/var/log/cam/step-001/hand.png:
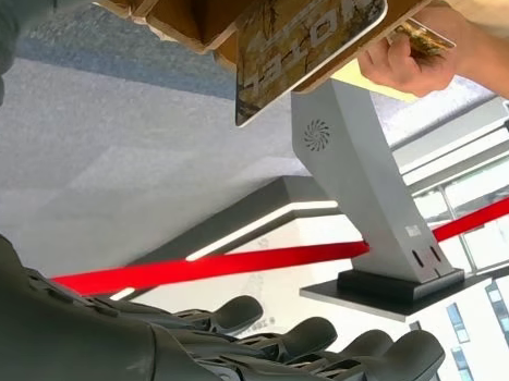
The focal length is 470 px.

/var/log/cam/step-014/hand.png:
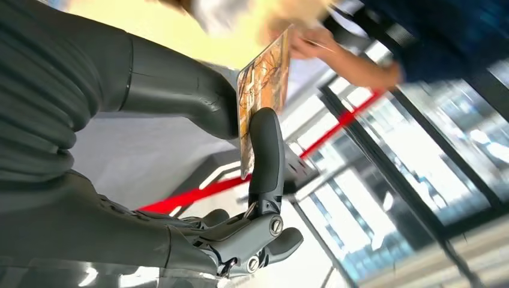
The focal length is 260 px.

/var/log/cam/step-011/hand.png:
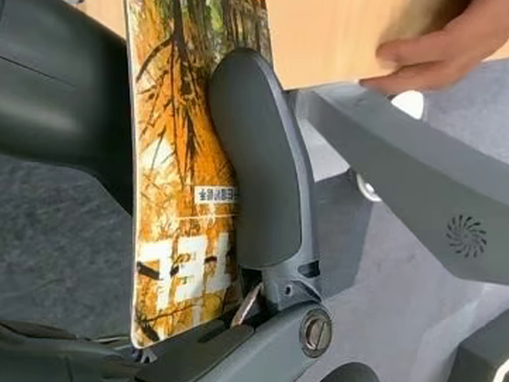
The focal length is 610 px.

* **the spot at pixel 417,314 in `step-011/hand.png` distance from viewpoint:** 8.3ft.
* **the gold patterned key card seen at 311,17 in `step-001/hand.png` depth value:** 0.4ft.
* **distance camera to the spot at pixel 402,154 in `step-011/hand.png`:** 4.3ft.
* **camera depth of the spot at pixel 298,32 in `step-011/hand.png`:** 1.1ft.
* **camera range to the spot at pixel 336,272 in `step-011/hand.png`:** 6.5ft.
